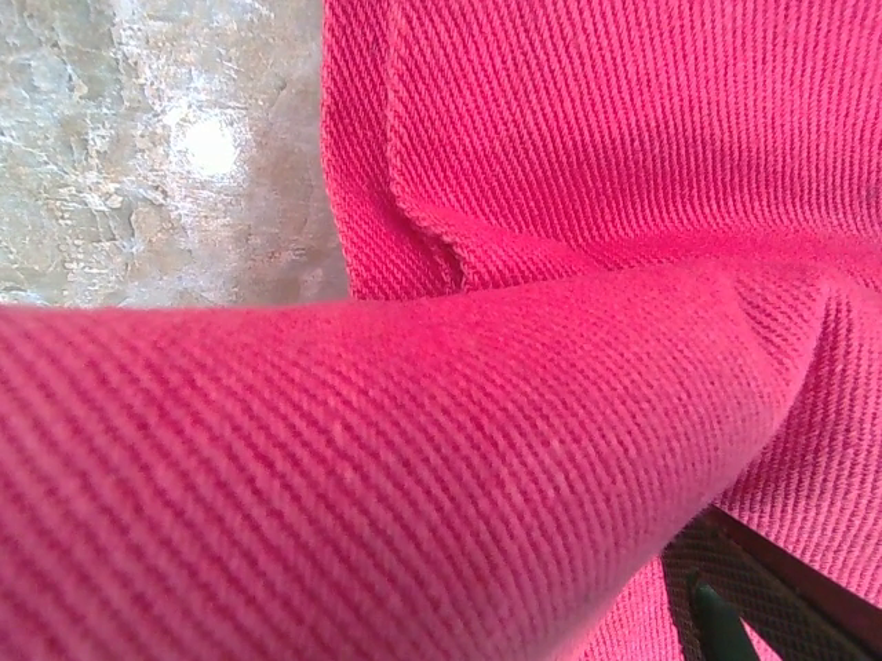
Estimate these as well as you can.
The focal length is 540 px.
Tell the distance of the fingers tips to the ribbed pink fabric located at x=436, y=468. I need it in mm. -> ~48 mm
